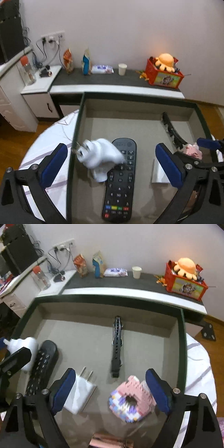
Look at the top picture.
<question>Which is farther away in this picture, the white plug adapter at x=101, y=158 or the red crate at x=164, y=77?</question>
<answer>red crate</answer>
<question>Distance of the open box at x=147, y=127 from the lens in inches? Round it.</question>
<answer>9</answer>
<question>Estimate the true distance between the white plug adapter at x=101, y=158 and the striped white cloth at x=53, y=138. [inches] Round it.</question>
<answer>5</answer>
<question>Quick one: the black remote control at x=122, y=182 or the orange plush toy at x=165, y=61, which is farther out from the camera?</question>
<answer>orange plush toy</answer>
<question>is the striped white cloth at x=53, y=138 behind the paper cup at x=122, y=69 depth-wise
(Y/N)</question>
<answer>N</answer>
<question>how far away is the dark shelf at x=113, y=79 from the camera in this shot
[inches] Round it.</question>
<answer>33</answer>
<question>Which lies at a shorter distance from the camera: pixel x=68, y=36 or pixel x=106, y=103?</question>
<answer>pixel x=106, y=103</answer>
<question>Tell me if pixel x=31, y=132 is beyond 20 inches from the camera. (Y/N)</question>
<answer>Y</answer>
